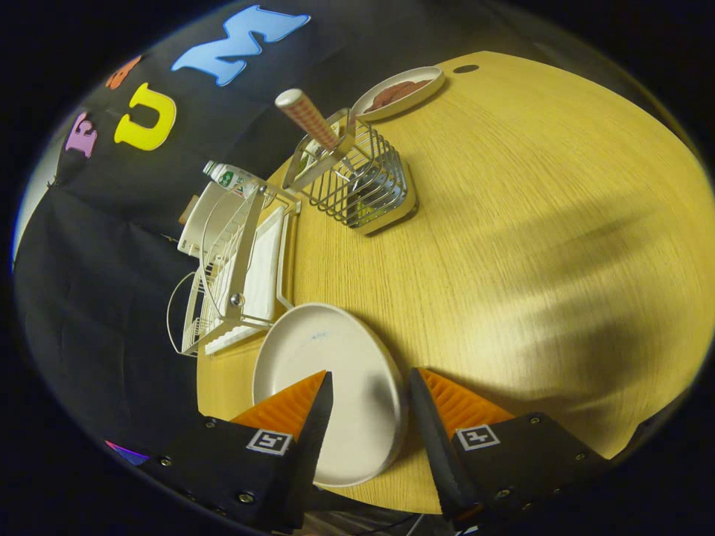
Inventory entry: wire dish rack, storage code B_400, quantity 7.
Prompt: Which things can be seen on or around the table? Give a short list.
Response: Plates, dish rack, bottle, wire basket, oval dish, colourful letters.

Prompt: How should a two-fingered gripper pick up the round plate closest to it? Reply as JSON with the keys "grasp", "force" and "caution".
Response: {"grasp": "pinch the rim", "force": "gentle but firm", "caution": "lift slowly and keep it level"}

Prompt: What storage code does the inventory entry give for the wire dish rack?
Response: The storage code for the wire dish rack is B_400.

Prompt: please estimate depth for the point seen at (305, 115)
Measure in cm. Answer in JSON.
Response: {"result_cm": 9.8}

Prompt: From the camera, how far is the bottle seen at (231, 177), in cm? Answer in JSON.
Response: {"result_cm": 45.1}

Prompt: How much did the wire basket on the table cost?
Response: Can't tell from the photo.

